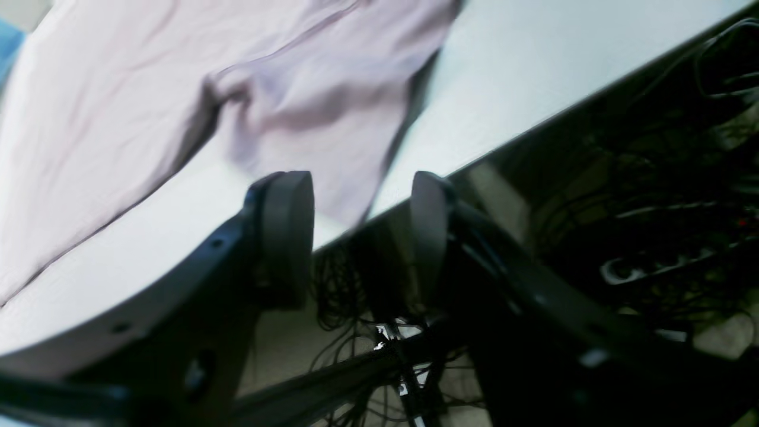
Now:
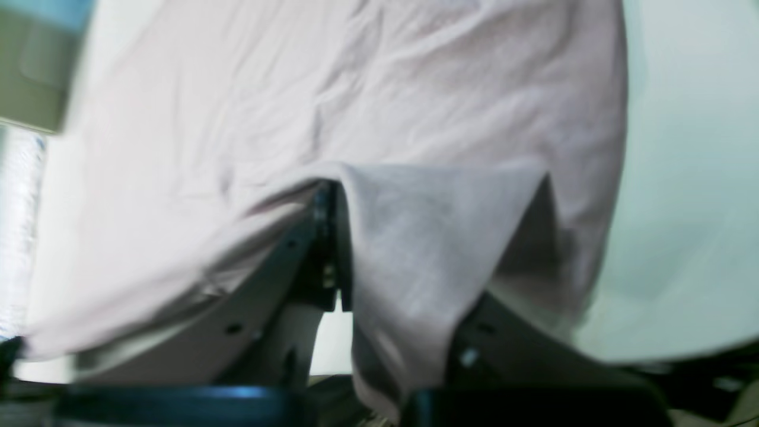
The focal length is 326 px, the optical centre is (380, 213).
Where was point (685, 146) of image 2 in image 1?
[484, 33]
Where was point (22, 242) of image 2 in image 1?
out of view
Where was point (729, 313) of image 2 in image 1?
[531, 125]
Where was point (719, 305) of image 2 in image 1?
[524, 122]
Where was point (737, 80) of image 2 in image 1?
out of view
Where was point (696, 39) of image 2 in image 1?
out of view
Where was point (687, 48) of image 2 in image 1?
out of view
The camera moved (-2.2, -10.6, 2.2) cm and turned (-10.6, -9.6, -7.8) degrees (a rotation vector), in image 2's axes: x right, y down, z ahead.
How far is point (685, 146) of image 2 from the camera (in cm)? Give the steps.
In image 1: (484, 33)
Lens distortion: small
Corrected for the turn = (484, 33) rotated by (10.6, 9.6, 7.8) degrees = (603, -52)
Disparity in y = -52 - 146 = -198 px
Pixels from centre = -52 - 213 = -265 px
Depth = (focal length * move down - pixels from centre * move ahead) / disparity = (326 * (-10.6) - (-265) * 2.2) / (-198) = (-3455.6 - (-583)) / (-198) = -2872.6 / (-198) = 14.5 cm
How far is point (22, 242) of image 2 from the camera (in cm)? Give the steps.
In image 1: out of view, so can't triangulate
Depth by eye ~ 57.7 cm
